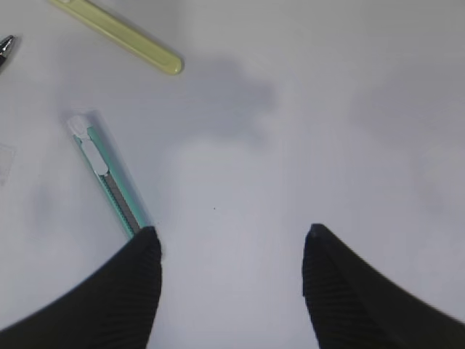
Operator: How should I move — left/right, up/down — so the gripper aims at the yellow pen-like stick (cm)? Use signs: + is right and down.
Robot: -7.9, -4.5
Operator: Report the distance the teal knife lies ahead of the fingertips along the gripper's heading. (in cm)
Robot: 14.5
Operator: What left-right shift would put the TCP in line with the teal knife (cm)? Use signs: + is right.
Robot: -8.9
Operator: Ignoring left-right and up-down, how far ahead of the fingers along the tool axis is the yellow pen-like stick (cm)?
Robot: 18.8
